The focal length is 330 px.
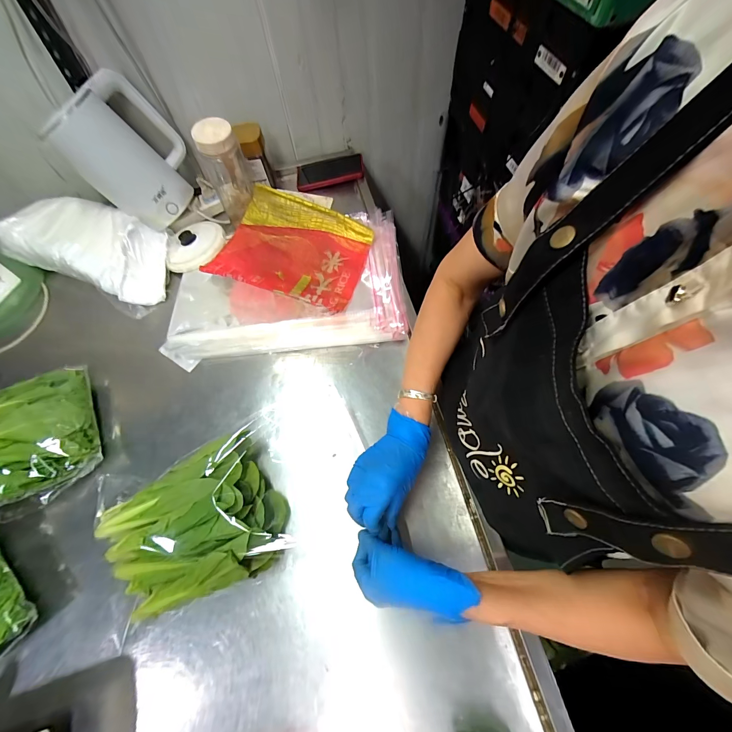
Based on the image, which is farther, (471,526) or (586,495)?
(471,526)

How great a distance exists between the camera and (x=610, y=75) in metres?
0.196

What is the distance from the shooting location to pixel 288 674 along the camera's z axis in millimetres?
408

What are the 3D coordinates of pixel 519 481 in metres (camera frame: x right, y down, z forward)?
(0.148, 0.111, 0.313)

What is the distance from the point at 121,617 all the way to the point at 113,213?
0.775m

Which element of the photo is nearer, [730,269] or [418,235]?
[730,269]

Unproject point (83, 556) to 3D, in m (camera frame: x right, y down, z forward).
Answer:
(-0.427, 0.288, 0.492)

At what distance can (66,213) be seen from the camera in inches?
28.83

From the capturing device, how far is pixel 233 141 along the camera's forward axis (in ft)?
1.999

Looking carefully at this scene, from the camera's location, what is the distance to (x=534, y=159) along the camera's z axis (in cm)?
26.3

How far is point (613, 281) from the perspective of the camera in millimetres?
193

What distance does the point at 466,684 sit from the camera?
392mm

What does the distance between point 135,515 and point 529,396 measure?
0.496 metres

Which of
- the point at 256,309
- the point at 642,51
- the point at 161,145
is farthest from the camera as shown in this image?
the point at 161,145

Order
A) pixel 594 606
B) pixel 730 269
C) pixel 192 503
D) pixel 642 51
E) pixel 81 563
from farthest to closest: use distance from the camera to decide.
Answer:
pixel 81 563 > pixel 192 503 > pixel 594 606 > pixel 642 51 > pixel 730 269

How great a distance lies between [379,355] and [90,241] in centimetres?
69.4

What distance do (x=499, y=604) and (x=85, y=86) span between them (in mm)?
1060

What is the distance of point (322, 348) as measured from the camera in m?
0.599

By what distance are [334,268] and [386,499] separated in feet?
1.525

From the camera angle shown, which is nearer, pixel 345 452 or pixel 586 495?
pixel 586 495

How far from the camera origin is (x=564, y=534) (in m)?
0.250

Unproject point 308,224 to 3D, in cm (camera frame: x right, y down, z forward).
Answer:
(-12.2, -30.2, 69.4)

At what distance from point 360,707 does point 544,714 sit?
20.9cm
